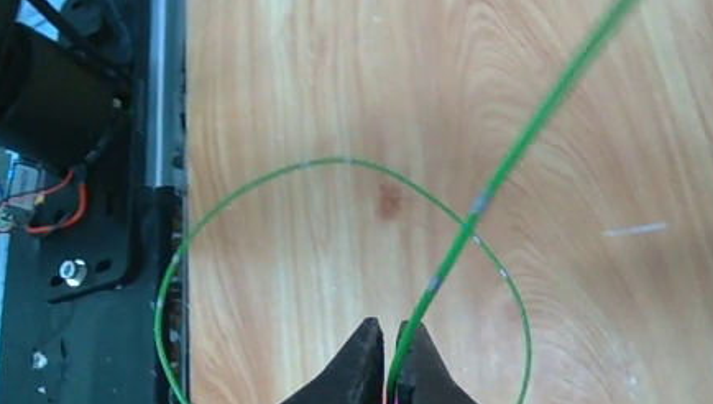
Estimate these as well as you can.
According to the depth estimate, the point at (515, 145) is 0.282 metres from the camera.
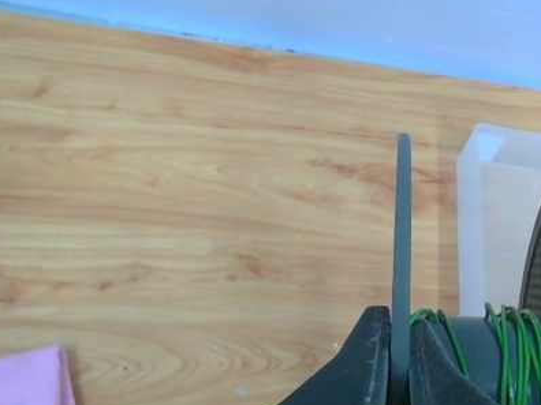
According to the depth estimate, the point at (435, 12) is 0.583 metres from the camera.
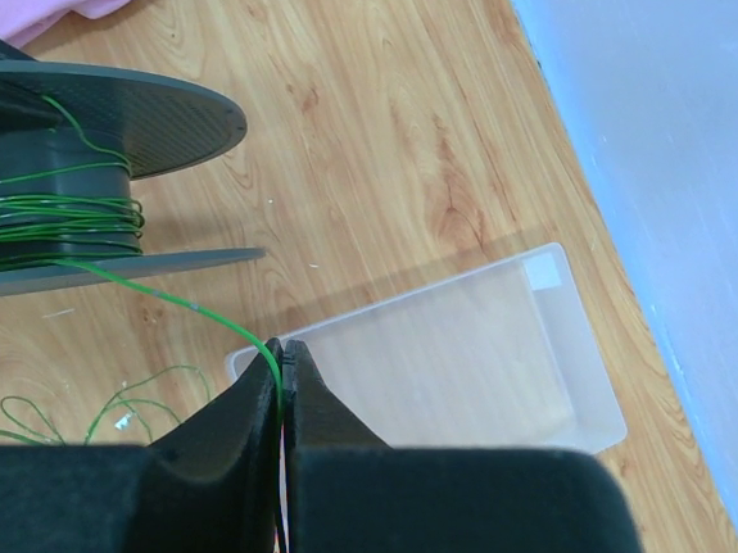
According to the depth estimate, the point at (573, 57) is 0.550 metres from the camera.
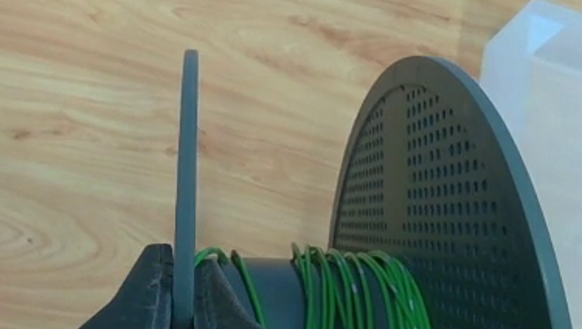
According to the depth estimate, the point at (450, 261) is 0.161 metres from the camera.
